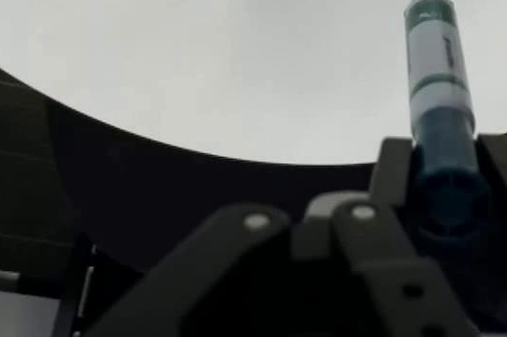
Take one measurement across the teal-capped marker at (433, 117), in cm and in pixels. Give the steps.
Real size ≈ 1.6 cm
Opposite edges: (411, 122), (472, 111)
Apparent size = sqrt((472 - 411)^2 + (122 - 111)^2) = 62 px
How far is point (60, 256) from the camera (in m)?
1.648
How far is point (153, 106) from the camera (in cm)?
47.9
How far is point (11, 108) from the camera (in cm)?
136.8
